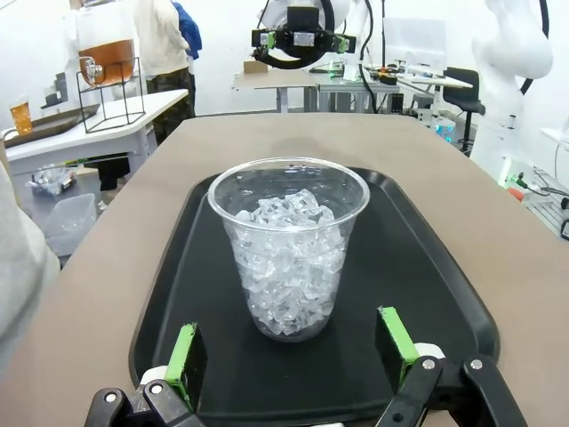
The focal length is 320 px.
<question>So how far away from us is the surface at <234, 132> in this picture? (Unit: inches) Round it.</question>
<answer>approximately 24 inches</answer>
<question>The surface at <324, 21> vs the cup at pixel <288, 249>: is the first one nearer the camera? Answer yes or no.</question>
<answer>no</answer>
<question>Could you estimate how far the surface at <90, 374> is from the camera? (Unit: inches) Round it.</question>
<answer>approximately 8 inches</answer>
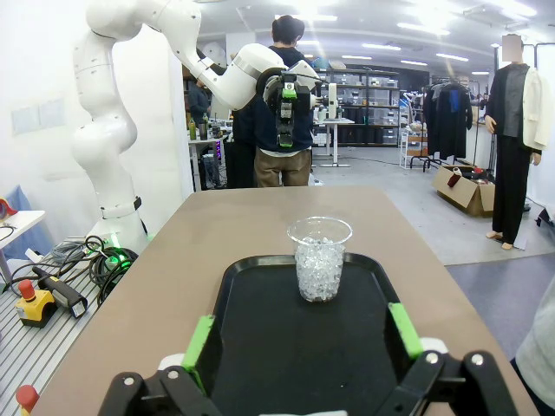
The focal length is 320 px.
<question>So how far away from us is the surface at <435, 31> in this picture? (Unit: inches) Round it.</question>
<answer>approximately 167 inches</answer>
<question>The surface at <174, 283> vs the iced cup at pixel <319, 257>: is the first one nearer the camera? Answer yes or no.</question>
<answer>no</answer>
<question>Could you estimate how far the surface at <336, 366> is from the camera? (Unit: inches) Round it.</question>
<answer>approximately 13 inches</answer>
